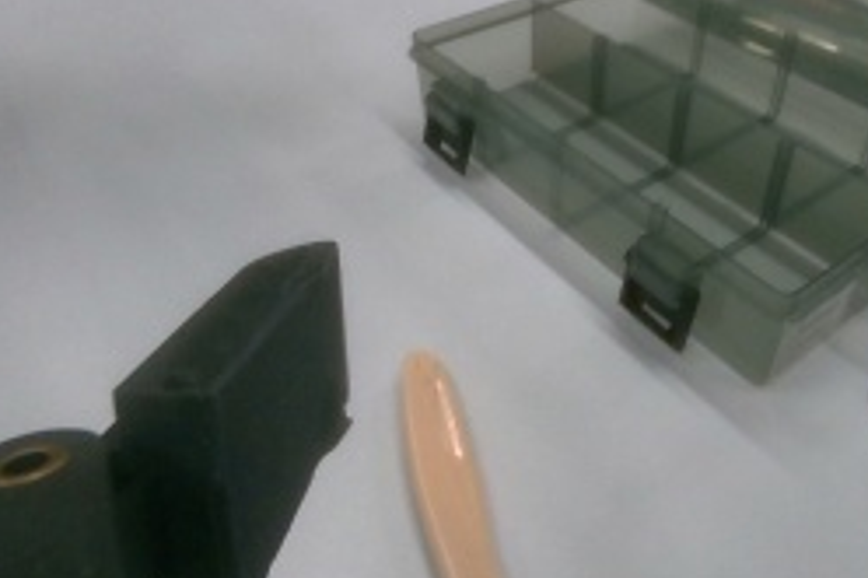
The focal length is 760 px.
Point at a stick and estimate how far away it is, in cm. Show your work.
Location: (449, 485)
Edge pixels: (414, 498), (481, 480)
Span in pixels = sqrt((481 - 414)^2 + (498 - 480)^2) = 69 px
Actual span ≈ 1.8 cm
Distance = focal length * actual span / span in pixels = 760 * 1.8 / 69 = 19.8 cm
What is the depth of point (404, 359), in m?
0.239
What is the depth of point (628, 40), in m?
0.393
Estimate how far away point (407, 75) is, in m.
0.373
